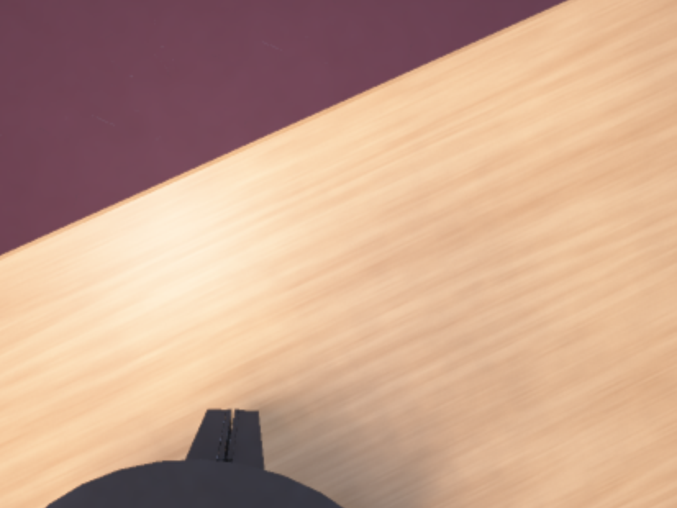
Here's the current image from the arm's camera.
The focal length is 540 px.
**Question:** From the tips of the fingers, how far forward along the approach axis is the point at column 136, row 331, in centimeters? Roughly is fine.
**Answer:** ~4 cm

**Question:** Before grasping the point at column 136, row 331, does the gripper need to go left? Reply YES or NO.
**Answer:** YES

